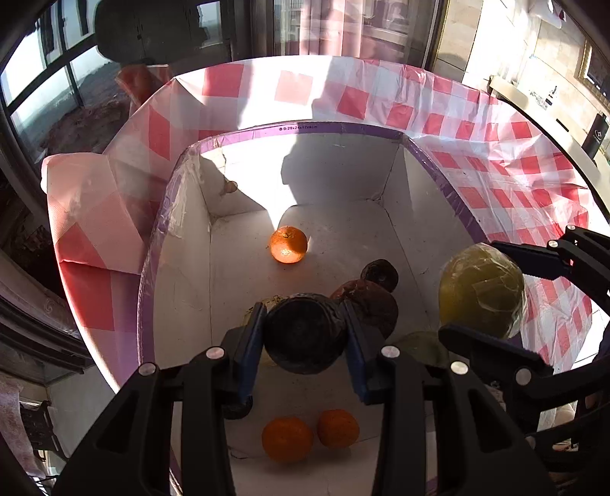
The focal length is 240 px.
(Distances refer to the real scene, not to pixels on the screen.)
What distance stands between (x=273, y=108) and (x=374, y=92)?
186mm

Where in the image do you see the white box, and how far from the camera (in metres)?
[183,267], 0.187 metres

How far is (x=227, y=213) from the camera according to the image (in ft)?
0.96

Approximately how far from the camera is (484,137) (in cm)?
43.7

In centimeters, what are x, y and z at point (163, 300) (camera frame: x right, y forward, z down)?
(-10.1, 14.6, 3.6)

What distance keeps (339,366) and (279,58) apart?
410 millimetres

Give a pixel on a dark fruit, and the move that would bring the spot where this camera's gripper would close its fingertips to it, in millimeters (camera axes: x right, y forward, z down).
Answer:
(305, 337), offset (1, -35, 2)

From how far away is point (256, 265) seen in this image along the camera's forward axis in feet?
0.87

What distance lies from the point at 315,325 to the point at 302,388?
0.14 m

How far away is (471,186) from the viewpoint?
0.37 meters

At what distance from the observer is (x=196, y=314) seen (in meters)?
0.20

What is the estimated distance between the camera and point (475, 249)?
102 mm

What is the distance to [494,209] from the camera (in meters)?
0.35

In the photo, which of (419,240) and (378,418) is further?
(419,240)

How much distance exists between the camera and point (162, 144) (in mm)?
214

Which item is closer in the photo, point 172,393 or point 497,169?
point 172,393

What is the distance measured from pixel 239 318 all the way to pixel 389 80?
0.45m

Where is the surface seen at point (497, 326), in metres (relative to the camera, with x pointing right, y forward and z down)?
(0.088, 0.076, 0.034)

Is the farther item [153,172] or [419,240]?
[419,240]
